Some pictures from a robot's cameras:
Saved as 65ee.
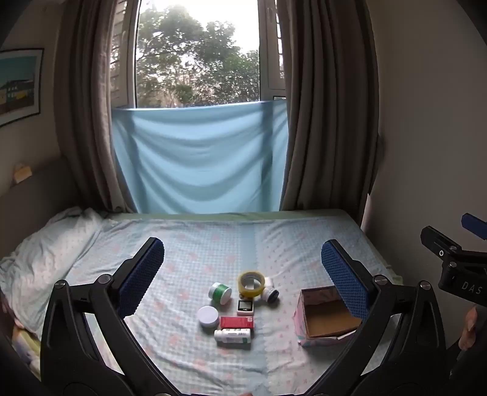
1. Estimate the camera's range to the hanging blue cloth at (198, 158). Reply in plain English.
The depth is 118.4cm.
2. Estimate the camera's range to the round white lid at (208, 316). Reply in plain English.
That's 49.4cm.
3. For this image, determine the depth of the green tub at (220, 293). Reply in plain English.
It's roughly 55.1cm from the lens.
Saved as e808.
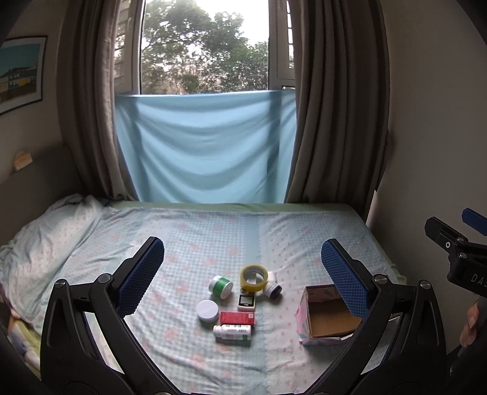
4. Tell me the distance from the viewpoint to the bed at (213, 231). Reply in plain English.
The camera is 86.1cm from the bed at (213, 231).
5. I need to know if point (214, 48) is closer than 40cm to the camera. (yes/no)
No
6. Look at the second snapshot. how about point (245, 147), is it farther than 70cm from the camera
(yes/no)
Yes
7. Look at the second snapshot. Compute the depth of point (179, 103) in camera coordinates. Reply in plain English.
Around 103.6cm.
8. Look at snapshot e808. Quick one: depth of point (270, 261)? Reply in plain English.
That's 70.3cm.
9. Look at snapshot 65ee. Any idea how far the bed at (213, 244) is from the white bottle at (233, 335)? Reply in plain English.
I'd say 47.9cm.
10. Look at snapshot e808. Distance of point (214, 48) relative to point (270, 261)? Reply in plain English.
roughly 119.6cm
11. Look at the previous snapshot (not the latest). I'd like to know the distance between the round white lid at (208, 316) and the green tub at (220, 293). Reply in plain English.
Looks like 9.2cm.
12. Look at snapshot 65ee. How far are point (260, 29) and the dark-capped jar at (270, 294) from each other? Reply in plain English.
Just about 137.0cm.
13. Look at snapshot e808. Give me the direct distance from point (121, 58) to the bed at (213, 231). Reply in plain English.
~129.7cm
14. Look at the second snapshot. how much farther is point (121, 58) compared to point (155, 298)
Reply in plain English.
Point (121, 58) is 33.6cm farther back.
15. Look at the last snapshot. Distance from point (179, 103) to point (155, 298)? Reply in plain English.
Close to 104.7cm.
